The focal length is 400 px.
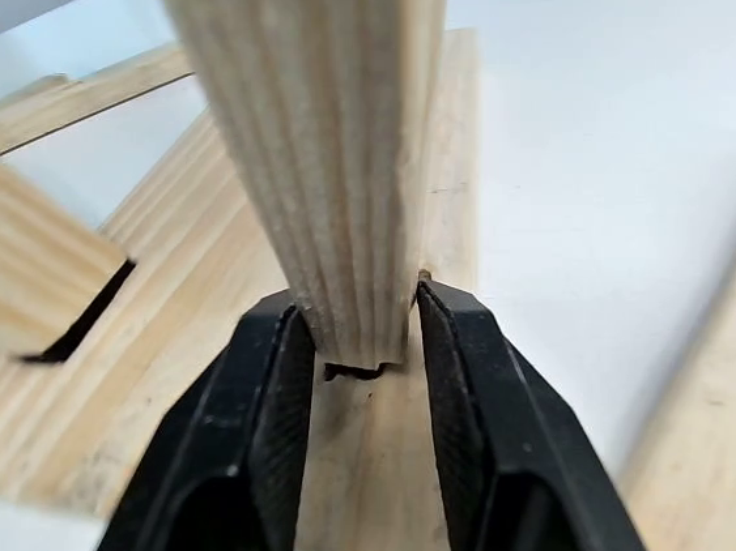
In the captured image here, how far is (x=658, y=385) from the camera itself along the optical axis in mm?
104

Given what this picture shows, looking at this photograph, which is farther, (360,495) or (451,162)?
(451,162)

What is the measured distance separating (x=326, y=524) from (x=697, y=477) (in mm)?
80

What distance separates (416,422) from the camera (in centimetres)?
9.5

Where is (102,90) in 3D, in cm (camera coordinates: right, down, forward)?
(-21.7, -15.1, 32.2)

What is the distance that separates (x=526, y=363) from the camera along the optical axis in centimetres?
6.5

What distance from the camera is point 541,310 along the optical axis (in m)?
0.126

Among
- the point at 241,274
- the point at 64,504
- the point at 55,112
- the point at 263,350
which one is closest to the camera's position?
the point at 263,350

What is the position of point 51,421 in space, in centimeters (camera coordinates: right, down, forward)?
(-9.0, 4.1, 11.0)

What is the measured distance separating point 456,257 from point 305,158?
0.086 metres

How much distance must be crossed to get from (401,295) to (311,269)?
0.018 metres

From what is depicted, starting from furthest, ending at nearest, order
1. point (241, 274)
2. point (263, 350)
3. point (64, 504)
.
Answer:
point (241, 274) → point (64, 504) → point (263, 350)

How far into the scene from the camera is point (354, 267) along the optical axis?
2.72 inches

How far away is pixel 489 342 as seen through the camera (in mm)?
67

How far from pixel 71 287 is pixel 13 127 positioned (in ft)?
0.967

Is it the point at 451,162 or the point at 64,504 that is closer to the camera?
the point at 64,504

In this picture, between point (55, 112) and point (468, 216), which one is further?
point (55, 112)

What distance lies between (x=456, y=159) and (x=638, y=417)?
4.34 inches

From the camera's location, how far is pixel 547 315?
12.4 cm

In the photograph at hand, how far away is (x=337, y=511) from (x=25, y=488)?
0.275 feet

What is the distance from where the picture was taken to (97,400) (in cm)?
11.2

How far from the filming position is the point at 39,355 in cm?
12.5

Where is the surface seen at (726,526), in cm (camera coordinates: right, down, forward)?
(7.1, 5.0, 7.7)
